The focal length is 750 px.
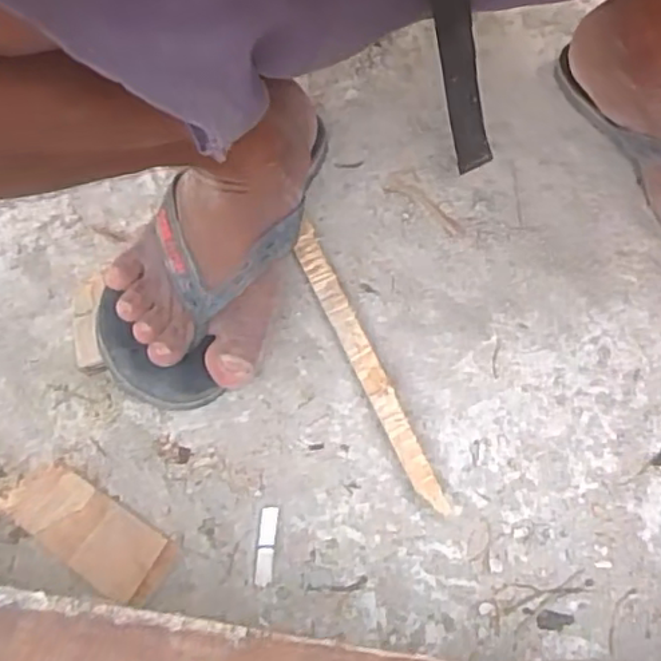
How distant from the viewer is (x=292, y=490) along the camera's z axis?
0.443 meters

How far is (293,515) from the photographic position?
436 mm

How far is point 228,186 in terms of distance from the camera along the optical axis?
0.459 meters

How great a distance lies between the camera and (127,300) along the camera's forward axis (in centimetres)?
47.7

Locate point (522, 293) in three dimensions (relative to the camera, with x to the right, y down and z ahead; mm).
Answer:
(126, -24, 472)

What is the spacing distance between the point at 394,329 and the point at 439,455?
8.8 centimetres

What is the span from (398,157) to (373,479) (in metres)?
0.240

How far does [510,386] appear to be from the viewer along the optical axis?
0.445 metres

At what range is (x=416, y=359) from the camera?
465 mm

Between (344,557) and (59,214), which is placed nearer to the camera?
(344,557)

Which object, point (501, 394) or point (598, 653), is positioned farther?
point (501, 394)

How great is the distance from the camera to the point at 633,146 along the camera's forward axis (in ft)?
1.535

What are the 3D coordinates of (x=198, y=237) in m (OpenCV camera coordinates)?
(-0.079, -0.058, 0.475)

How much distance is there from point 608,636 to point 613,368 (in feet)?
0.494

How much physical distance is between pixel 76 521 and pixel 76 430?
0.056 metres

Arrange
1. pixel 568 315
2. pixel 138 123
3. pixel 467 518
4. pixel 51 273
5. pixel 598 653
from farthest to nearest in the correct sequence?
pixel 51 273 → pixel 568 315 → pixel 467 518 → pixel 598 653 → pixel 138 123

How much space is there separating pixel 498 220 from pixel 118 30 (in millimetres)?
345

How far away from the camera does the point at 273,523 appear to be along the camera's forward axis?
434 mm

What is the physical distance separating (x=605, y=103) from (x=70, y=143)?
0.364 meters

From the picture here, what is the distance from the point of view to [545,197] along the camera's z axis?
0.505m

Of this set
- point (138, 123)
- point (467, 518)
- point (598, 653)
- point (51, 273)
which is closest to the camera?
point (138, 123)

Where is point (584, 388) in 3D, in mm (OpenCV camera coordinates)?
(154, 35, 435)
